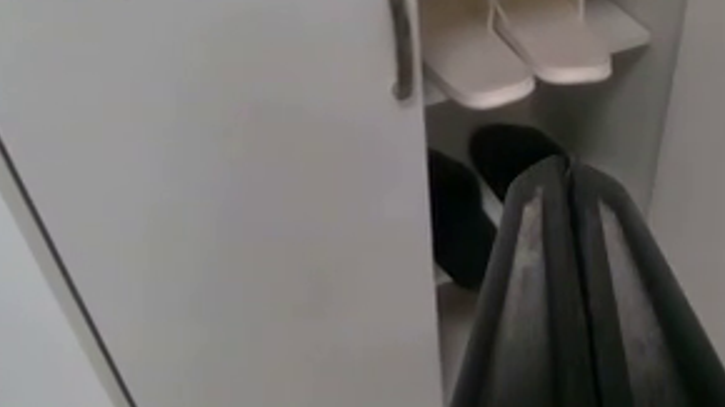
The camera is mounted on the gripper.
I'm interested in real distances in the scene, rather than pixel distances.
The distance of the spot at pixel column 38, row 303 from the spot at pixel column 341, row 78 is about 21.4 in.
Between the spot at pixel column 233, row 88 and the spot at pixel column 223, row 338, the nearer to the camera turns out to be the spot at pixel column 233, row 88.
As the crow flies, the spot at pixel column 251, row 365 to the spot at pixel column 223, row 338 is 1.7 in.
